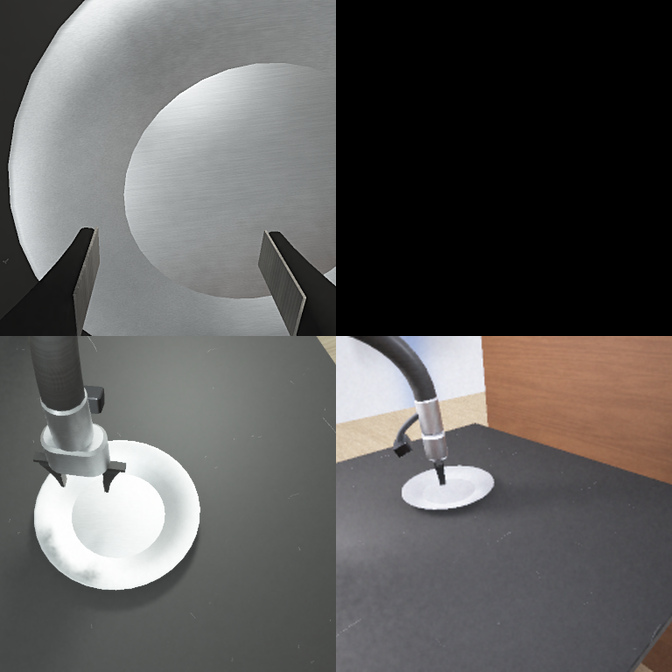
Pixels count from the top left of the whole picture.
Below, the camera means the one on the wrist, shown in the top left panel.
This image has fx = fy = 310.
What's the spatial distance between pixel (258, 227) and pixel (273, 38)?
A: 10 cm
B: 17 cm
A
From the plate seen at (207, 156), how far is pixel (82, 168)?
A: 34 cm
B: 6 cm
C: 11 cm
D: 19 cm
B
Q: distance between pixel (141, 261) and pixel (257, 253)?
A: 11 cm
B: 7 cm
B
